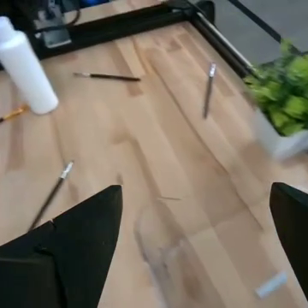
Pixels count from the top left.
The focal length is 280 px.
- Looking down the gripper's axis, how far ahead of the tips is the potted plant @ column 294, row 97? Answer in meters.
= 0.207
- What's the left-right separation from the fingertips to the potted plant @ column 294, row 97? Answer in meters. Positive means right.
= 0.116
